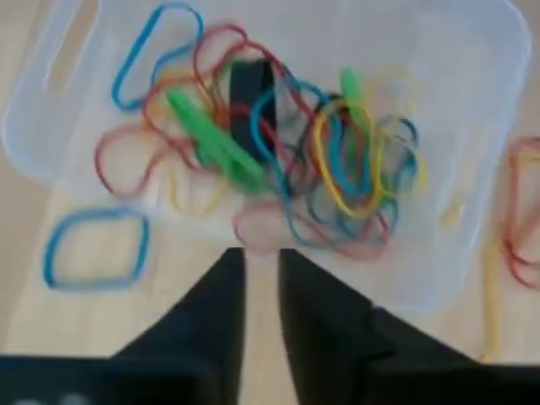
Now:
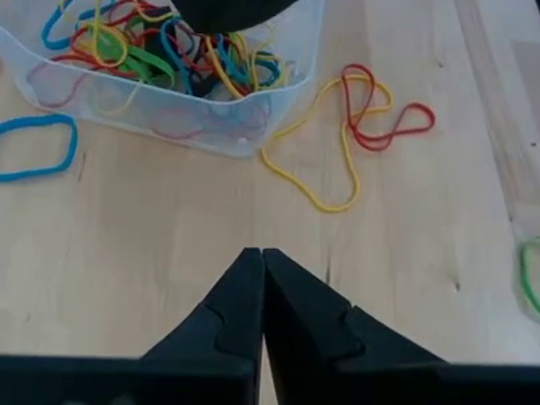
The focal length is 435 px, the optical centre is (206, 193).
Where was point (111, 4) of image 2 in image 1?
[198, 40]
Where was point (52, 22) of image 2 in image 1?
[124, 71]
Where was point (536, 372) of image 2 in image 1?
on the gripper
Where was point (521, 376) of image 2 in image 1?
on the gripper
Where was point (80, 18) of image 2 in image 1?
[158, 62]
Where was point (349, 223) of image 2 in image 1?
hidden
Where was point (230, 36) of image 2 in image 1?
[351, 114]
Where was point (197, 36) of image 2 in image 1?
[308, 91]
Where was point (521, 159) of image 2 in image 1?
out of view
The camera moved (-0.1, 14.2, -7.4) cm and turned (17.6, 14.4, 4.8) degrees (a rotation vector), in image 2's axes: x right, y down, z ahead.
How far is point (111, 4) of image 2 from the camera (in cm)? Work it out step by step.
Match in image 1: (198, 40)
Lens distortion: small
Without the rotation = (198, 40) rotated by (-17.6, -14.4, -4.8) degrees = (82, 183)
Disparity in y = 183 - 4 = 179 px
Pixels from centre = 183 - 193 = -10 px
Depth = (focal length · move down - pixels from centre · move ahead) / disparity = (435 · 14.2 - (-10) · (-7.4)) / 179 = (6177 - 74) / 179 = 6103 / 179 = 34.1 cm
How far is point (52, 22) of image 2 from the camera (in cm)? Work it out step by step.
Match in image 1: (124, 71)
Lens distortion: small
Without the rotation = (124, 71) rotated by (-17.6, -14.4, -4.8) degrees = (2, 216)
Disparity in y = 216 - 22 = 194 px
Pixels from centre = 216 - 193 = 23 px
Depth = (focal length · move down - pixels from centre · move ahead) / disparity = (435 · 14.2 - 23 · (-7.4)) / 194 = (6177 - (-170.2)) / 194 = 6347.2 / 194 = 32.7 cm
